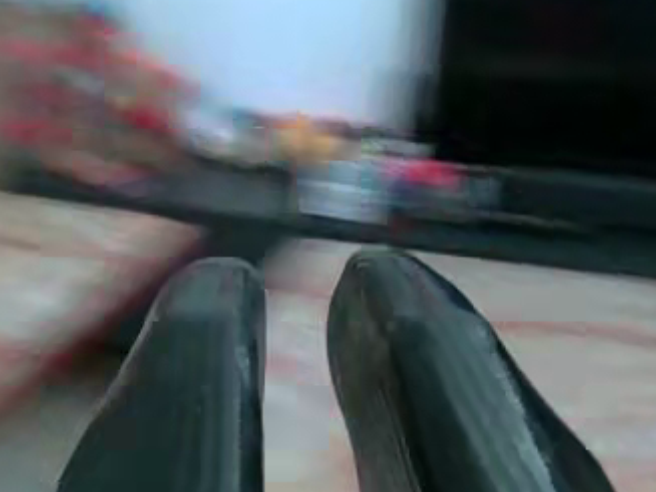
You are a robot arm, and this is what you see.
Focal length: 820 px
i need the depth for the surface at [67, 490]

6.3 centimeters

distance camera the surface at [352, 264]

9.5 centimeters

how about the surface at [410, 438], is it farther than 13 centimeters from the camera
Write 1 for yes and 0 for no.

0

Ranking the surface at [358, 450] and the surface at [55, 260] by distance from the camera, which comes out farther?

the surface at [55, 260]

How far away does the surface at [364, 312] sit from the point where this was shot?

8.5 centimeters

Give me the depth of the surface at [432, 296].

8.1 centimeters

